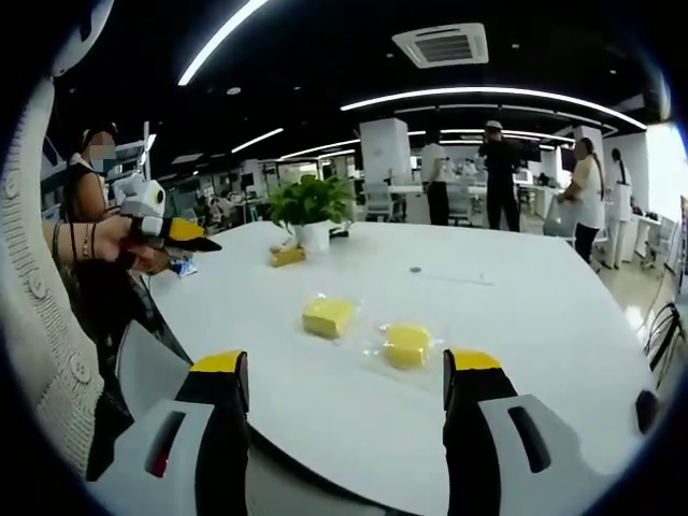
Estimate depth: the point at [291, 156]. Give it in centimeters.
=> approximately 560.1 centimeters
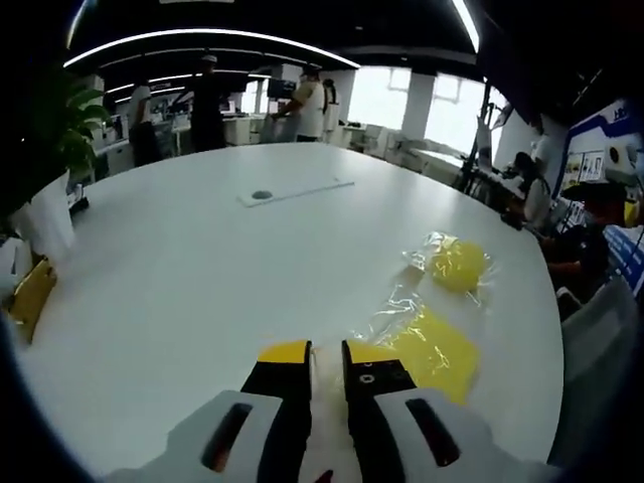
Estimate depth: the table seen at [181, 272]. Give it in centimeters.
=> approximately 20.2 centimeters
